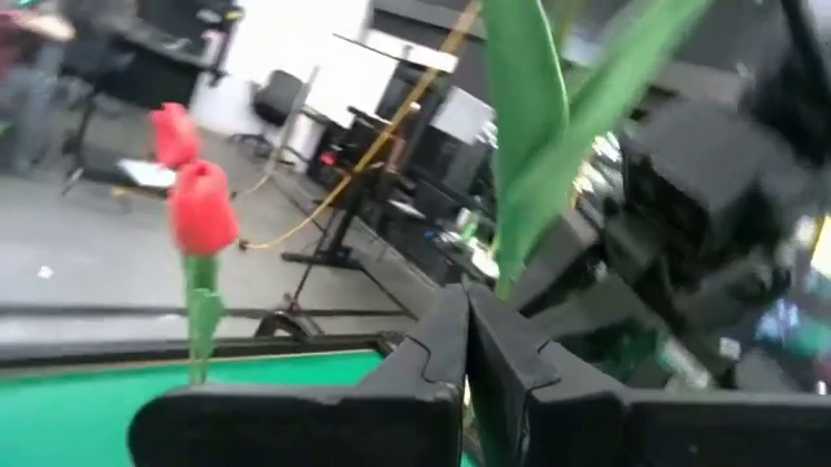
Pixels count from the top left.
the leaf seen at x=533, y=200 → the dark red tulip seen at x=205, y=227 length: 157mm
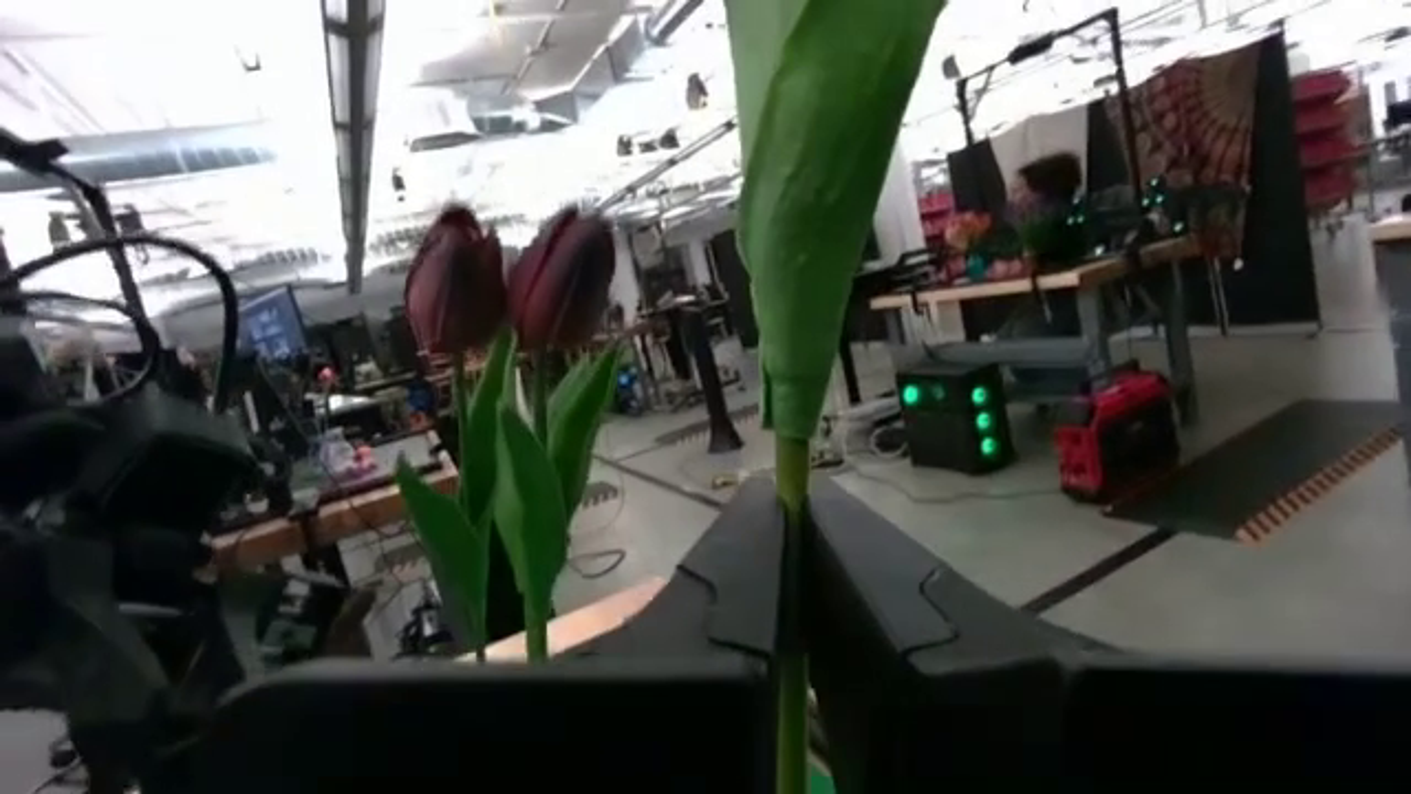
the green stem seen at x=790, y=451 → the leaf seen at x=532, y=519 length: 179mm
